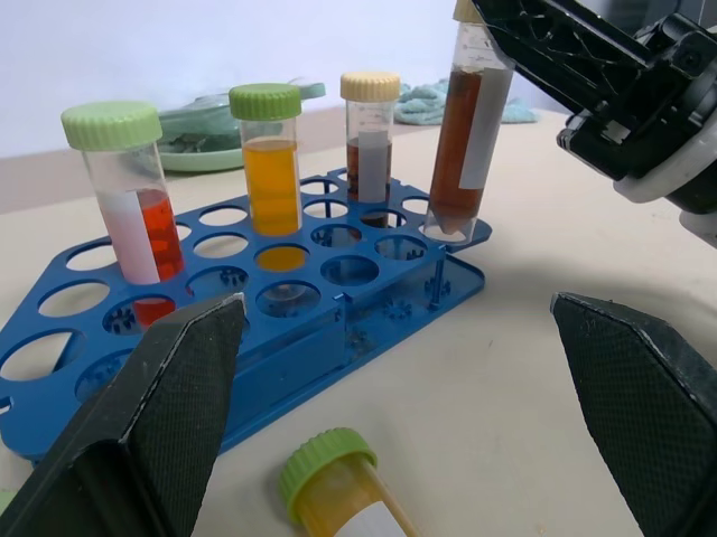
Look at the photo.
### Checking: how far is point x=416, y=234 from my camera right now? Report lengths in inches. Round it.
10 inches

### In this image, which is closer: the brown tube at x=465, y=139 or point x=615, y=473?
point x=615, y=473

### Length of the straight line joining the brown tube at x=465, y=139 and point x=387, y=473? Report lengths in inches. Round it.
6 inches

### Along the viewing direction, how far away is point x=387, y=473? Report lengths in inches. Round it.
6 inches

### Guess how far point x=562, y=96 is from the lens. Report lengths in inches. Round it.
7 inches

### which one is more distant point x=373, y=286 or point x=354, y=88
point x=354, y=88

